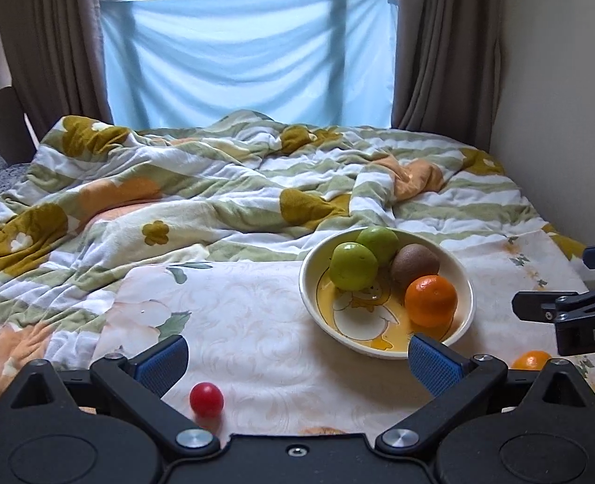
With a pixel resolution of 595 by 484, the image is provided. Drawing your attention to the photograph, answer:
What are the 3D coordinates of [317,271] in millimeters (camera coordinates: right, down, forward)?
(22, 33, 396)

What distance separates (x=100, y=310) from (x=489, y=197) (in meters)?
1.008

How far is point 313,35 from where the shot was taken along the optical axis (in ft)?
4.208

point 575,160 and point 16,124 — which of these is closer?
point 575,160

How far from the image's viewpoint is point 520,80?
1.006 metres

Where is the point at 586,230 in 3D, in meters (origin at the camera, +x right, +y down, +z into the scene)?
(0.862, -0.048, 0.777)

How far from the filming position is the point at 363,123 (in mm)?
1533

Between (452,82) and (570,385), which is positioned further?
(452,82)

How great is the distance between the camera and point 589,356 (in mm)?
293

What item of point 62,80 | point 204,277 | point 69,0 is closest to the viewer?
point 204,277

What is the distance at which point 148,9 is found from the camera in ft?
3.719

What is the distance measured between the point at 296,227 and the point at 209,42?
1.013m

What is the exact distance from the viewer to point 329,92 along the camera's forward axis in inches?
56.62

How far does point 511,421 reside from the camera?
0.057 metres

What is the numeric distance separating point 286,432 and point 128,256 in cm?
57.2

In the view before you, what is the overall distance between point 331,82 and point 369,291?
50.17 inches

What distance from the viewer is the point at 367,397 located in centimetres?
28.8

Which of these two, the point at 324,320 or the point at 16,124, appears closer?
the point at 324,320

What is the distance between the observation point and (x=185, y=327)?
352mm

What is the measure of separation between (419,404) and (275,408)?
13.0 centimetres

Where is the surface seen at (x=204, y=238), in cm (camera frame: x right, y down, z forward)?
(-20.5, -0.9, 75.3)

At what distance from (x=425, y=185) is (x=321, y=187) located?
0.298 m

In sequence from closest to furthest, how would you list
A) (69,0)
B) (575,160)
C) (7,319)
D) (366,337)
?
(366,337), (7,319), (575,160), (69,0)
